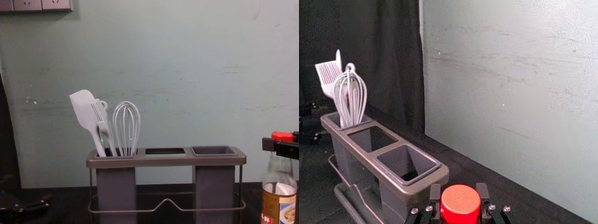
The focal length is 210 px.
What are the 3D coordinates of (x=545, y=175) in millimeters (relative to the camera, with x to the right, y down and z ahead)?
(329, 217, 729)

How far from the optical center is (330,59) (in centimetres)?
80.2

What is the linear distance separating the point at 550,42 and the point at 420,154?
539mm

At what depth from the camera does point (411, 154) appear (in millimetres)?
269

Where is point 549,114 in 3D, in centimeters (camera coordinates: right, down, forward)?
(31.2, 0.6, 66.3)

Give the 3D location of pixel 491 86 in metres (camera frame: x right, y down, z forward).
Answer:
(0.155, -0.091, 0.777)

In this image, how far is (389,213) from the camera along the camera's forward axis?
0.260 m

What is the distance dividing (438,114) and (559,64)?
1.830 feet

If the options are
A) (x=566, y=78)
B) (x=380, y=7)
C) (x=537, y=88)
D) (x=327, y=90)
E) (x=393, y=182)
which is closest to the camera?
(x=393, y=182)

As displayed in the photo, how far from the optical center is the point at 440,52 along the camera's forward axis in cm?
89.5

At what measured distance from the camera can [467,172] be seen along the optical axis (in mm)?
471

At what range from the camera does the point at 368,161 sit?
238 millimetres

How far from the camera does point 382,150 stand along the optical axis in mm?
257

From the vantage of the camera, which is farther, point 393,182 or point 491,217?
point 393,182

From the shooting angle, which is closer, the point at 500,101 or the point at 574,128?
the point at 574,128

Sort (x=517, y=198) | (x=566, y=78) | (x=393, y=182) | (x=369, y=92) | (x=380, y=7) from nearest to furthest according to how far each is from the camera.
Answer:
1. (x=393, y=182)
2. (x=517, y=198)
3. (x=566, y=78)
4. (x=380, y=7)
5. (x=369, y=92)

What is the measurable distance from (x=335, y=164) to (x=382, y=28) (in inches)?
26.07

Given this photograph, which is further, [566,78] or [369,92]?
[369,92]

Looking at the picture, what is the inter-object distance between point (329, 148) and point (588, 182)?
0.738 m

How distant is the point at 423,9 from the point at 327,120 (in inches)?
28.62

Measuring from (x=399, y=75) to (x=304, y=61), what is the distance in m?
0.368

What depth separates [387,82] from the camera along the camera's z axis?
3.167 ft

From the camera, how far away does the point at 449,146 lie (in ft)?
3.341
